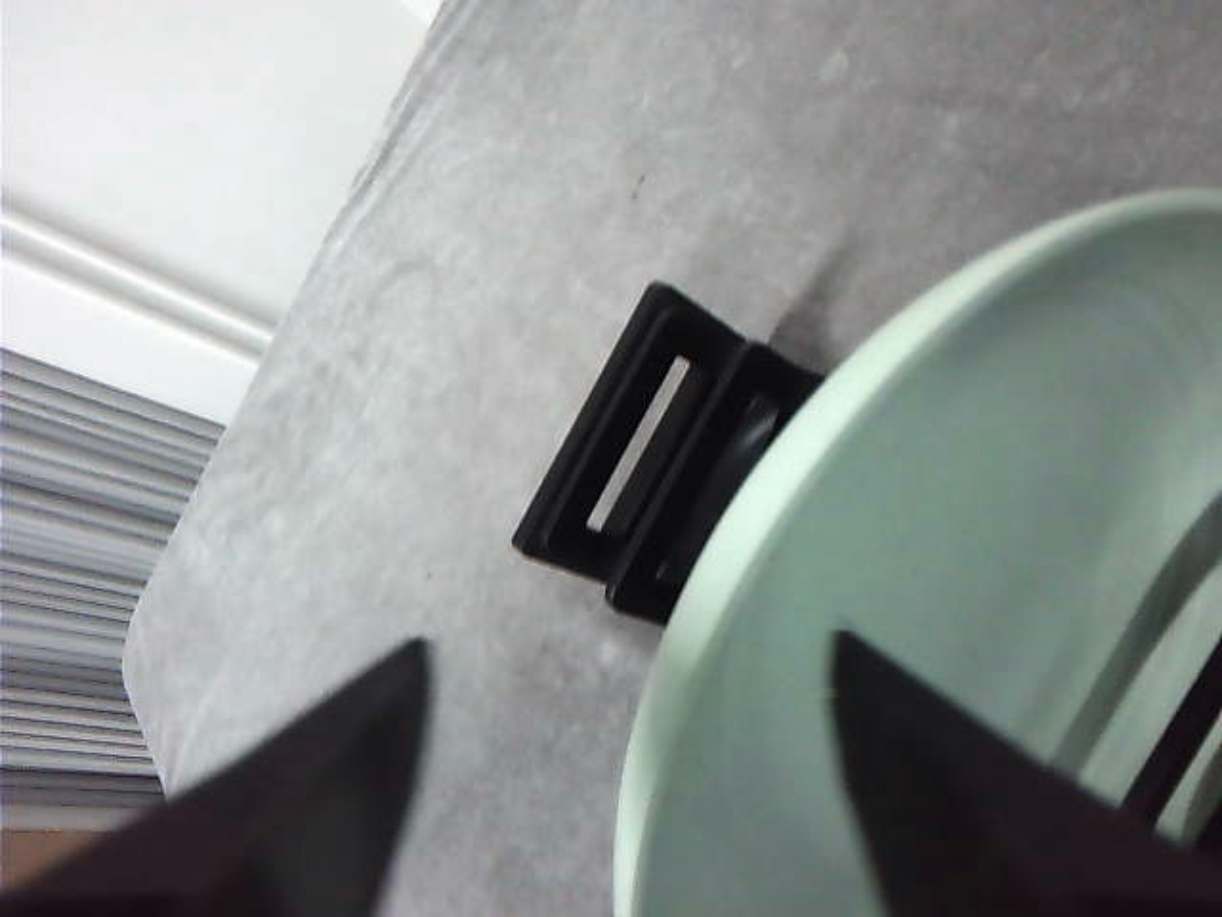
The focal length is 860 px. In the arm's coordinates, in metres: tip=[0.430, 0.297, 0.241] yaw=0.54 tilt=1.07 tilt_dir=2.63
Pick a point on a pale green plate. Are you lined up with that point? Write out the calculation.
Pale green plate: pixel (955, 575)
Where the gripper would land if lowered straight down: (711, 686)
Offset right in the picture ≈ 0.022 m
Offset up in the picture ≈ 0.027 m
Picture right, in the arm's axes = (cos(yaw), sin(yaw)) = (cos(0.54), sin(0.54)) = (0.858, 0.514)
Picture up, in the arm's axes = (-sin(yaw), cos(yaw)) = (-0.514, 0.858)
Move = offset right × picture right + offset up × picture up = 0.022 × (0.858, 0.514) + 0.027 × (-0.514, 0.858) = (0.005, 0.034) m
Goal = tip + move = (0.430, 0.297) + (0.005, 0.034) = (0.435, 0.331) m
Length of the move = √(0.005² + 0.034²) = 0.034 m
Lined up (within 0.02 m)? 0.034 ≥ 0.02, so no
